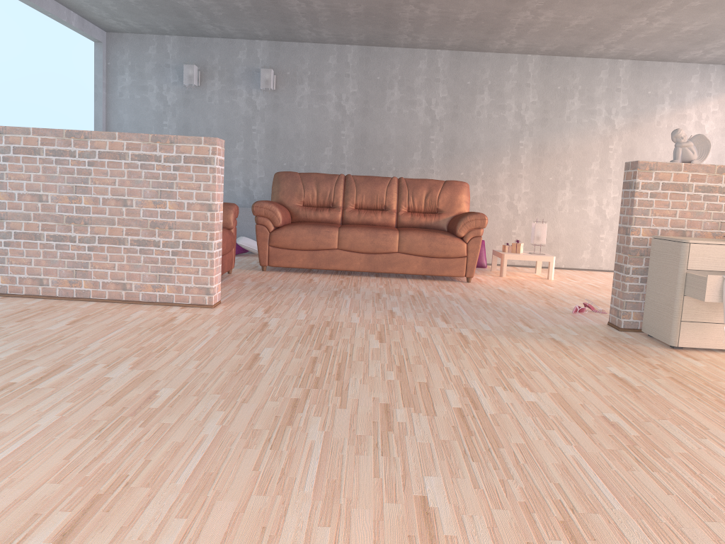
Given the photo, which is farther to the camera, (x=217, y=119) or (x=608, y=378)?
(x=217, y=119)

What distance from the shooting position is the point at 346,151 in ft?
24.4

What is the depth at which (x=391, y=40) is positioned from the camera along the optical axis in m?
6.93

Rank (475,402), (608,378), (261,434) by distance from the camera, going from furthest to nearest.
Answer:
1. (608,378)
2. (475,402)
3. (261,434)

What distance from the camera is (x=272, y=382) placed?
250 centimetres

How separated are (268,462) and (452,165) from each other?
6.09 meters

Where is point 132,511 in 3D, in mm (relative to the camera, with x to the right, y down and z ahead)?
(-536, 558, 1461)

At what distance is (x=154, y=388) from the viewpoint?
7.71ft

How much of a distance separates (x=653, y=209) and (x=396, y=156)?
3.96 meters

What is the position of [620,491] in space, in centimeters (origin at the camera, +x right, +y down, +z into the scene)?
(70, 60, 170)

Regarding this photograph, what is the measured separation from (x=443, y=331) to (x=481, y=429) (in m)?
1.53

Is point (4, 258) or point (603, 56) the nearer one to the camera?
point (4, 258)

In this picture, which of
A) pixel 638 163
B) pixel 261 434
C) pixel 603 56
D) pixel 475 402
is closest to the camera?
pixel 261 434

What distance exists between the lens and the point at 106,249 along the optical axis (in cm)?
392

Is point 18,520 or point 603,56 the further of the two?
point 603,56

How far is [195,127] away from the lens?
7416mm

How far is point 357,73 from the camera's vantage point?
731 centimetres

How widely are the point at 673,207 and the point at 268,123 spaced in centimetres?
485

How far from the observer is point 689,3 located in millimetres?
5173

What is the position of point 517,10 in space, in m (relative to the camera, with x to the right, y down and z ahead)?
(1.38, -2.34, 5.62)

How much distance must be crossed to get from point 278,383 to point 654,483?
1371 mm

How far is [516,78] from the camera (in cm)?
730

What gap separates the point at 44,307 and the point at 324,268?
2636 mm
